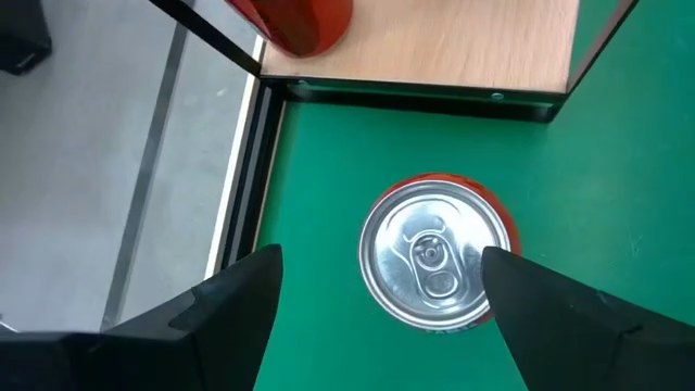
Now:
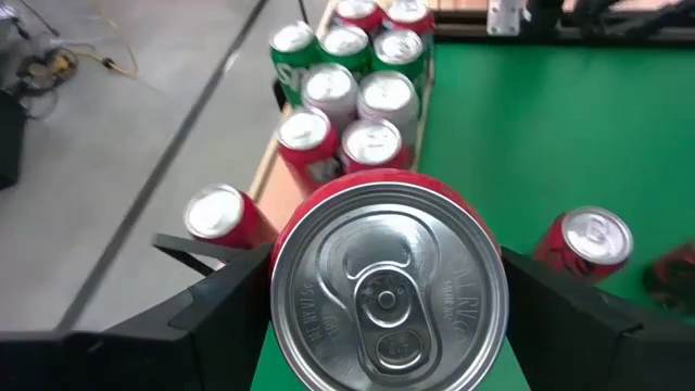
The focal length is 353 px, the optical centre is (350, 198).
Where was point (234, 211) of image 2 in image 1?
out of view
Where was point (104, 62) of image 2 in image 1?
out of view
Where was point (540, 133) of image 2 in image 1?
out of view
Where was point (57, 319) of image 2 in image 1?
[132, 183]
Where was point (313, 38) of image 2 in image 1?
out of view
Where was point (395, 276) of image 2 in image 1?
moved
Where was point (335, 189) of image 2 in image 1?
moved
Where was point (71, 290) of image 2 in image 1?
[135, 155]
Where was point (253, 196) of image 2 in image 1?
out of view
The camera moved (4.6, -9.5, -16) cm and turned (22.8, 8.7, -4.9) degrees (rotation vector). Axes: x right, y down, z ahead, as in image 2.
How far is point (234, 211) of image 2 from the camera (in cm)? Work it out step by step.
In image 1: out of view, so can't triangulate
Depth by eye ≈ 31.7 cm
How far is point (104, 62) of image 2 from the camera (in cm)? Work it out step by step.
In image 1: out of view, so can't triangulate
Depth by eye ≈ 218.2 cm
